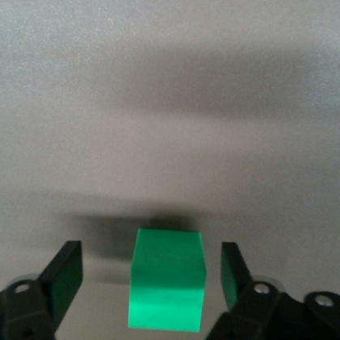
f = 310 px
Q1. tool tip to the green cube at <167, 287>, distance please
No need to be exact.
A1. 3 centimeters

